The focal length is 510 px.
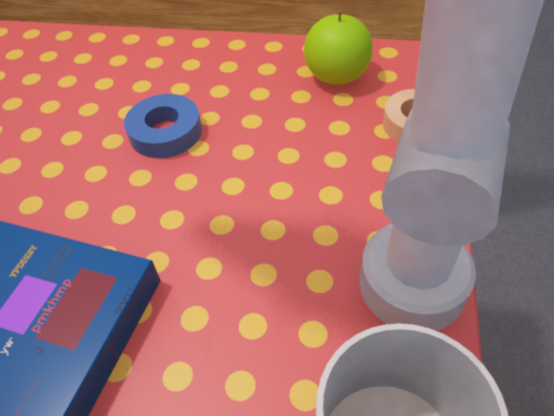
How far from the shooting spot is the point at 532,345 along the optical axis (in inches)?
39.62

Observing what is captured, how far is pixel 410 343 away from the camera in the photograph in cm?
27.3

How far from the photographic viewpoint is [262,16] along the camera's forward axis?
31.76 inches

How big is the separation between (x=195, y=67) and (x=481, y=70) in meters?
0.41

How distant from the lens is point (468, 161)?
0.787 ft

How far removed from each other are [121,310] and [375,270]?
0.560 ft

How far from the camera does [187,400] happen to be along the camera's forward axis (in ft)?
1.07

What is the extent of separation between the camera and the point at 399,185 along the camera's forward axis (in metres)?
0.25

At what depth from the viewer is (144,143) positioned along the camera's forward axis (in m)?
0.46

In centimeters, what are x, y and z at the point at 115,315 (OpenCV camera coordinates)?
(-10.6, 7.1, 33.6)

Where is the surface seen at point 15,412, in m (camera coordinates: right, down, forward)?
(-0.153, 0.120, 0.299)

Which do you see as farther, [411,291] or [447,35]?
[411,291]

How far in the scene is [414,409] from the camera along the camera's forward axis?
1.029ft

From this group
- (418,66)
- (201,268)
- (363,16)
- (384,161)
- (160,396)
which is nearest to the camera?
(418,66)

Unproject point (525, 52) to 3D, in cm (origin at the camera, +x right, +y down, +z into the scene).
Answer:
(10.0, -6.3, 20.6)

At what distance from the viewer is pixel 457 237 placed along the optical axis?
0.27 meters

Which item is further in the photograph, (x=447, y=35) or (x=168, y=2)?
(x=168, y=2)

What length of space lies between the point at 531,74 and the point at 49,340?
159.9 cm

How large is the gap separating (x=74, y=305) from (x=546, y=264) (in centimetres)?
106.8

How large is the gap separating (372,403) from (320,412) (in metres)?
0.09

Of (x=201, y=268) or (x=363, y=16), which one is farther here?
(x=363, y=16)

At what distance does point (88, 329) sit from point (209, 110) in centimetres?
25.7

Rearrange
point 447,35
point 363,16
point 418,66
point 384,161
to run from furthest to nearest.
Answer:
point 363,16
point 384,161
point 418,66
point 447,35
